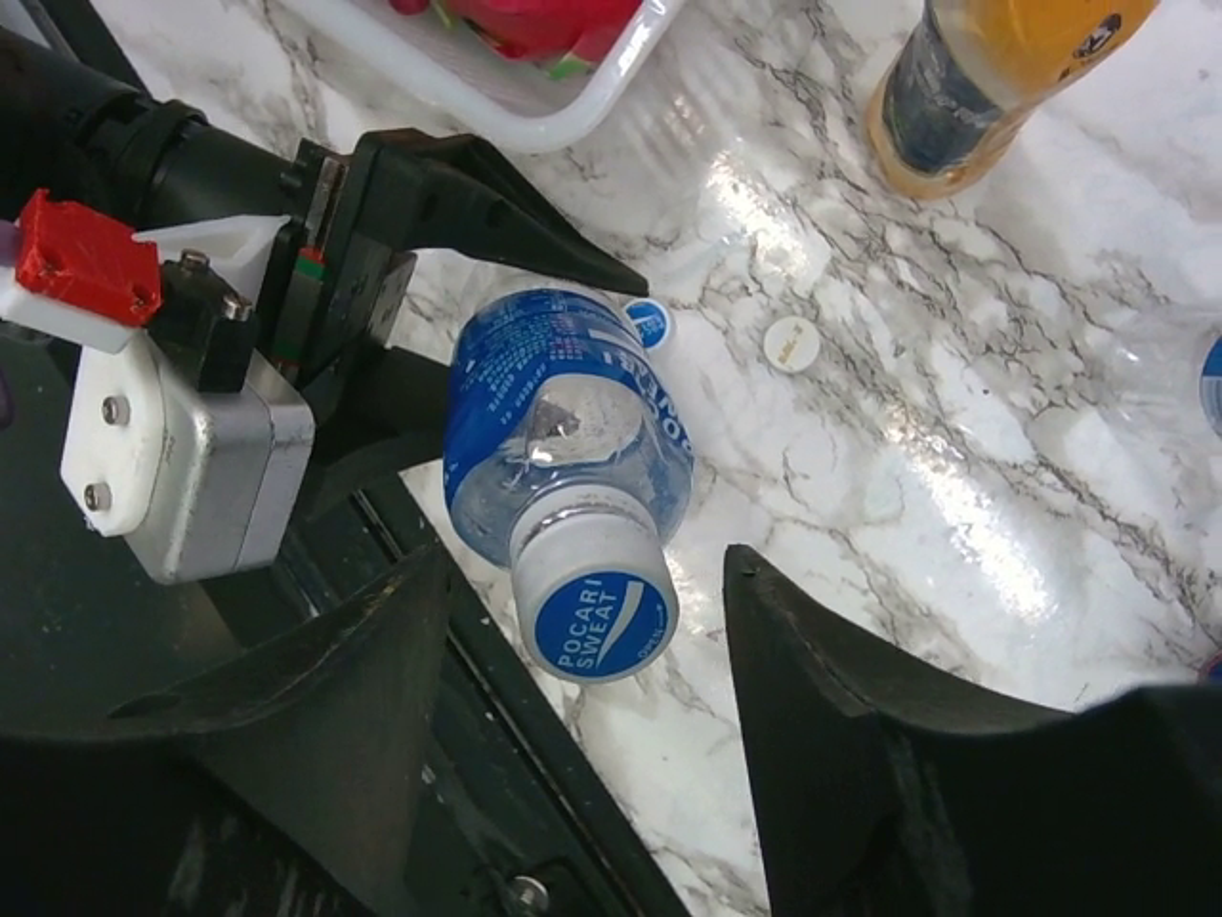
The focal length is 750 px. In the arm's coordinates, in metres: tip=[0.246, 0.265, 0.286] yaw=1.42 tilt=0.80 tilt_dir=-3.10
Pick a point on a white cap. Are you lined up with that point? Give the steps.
White cap: pixel (596, 600)
Going straight down, the gripper lands at: (585, 561)
Error right in the picture ≈ 0.006 m
Error up in the picture ≈ -0.003 m
Picture right, in the arm's axes = (cos(yaw), sin(yaw)) = (cos(1.42), sin(1.42)) = (0.150, 0.989)
Picture up, in the arm's axes = (-sin(yaw), cos(yaw)) = (-0.989, 0.150)
Move = error right × picture right + error up × picture up = 0.006 × (0.150, 0.989) + (-0.003) × (-0.989, 0.150) = (0.004, 0.005) m
Goal = tip + move = (0.246, 0.265) + (0.004, 0.005) = (0.250, 0.270) m
Length of the move = √(0.004² + 0.005²) = 0.006 m
Lined up (within 0.02 m)? 0.006 < 0.02, so yes
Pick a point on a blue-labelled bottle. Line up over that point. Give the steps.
Blue-labelled bottle: pixel (566, 438)
Going straight down, the gripper lands at: (585, 561)
Error right in the picture ≈ -0.009 m
Error up in the picture ≈ 0.024 m
Picture right, in the arm's axes = (cos(yaw), sin(yaw)) = (cos(1.42), sin(1.42)) = (0.150, 0.989)
Picture up, in the arm's axes = (-sin(yaw), cos(yaw)) = (-0.989, 0.150)
Move = error right × picture right + error up × picture up = -0.009 × (0.150, 0.989) + 0.024 × (-0.989, 0.150) = (-0.025, -0.005) m
Goal = tip + move = (0.246, 0.265) + (-0.025, -0.005) = (0.221, 0.260) m
Length of the move = √((-0.025)² + (-0.005)²) = 0.025 m
Already lined up (within 0.02 m)? 0.025 ≥ 0.02, so no
